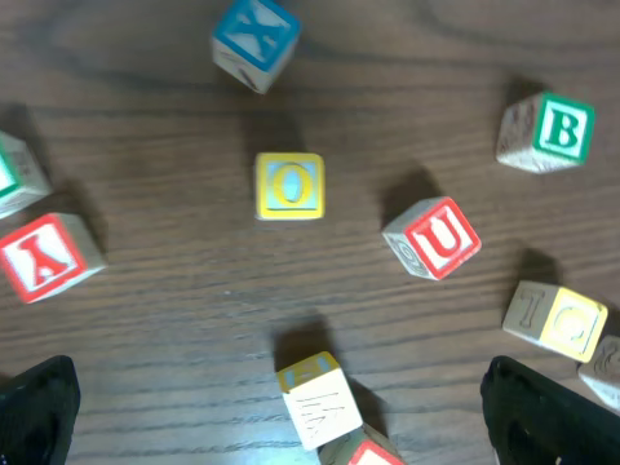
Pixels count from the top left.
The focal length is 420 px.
The gripper's remaining advance to be level with the block seen at (48, 256) is 0.086 meters.
Horizontally, the block seen at (48, 256) is offset from the gripper to the left.
The forward offset of the red-lettered cube seen at (430, 234) from the gripper's fingertips along the gripper's pointing direction is 0.108 meters.
Centering the tool tip on the red-lettered cube seen at (430, 234) calls for a sideways translation of 0.073 meters to the right.
